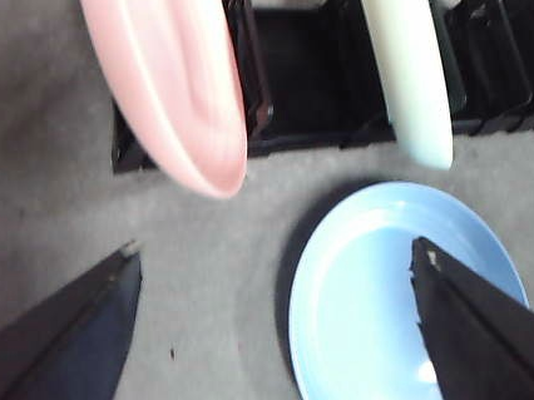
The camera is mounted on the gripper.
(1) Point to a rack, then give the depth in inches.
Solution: (293, 70), 17.3 inches
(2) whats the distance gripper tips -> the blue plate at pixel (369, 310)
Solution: About 11.9 inches.
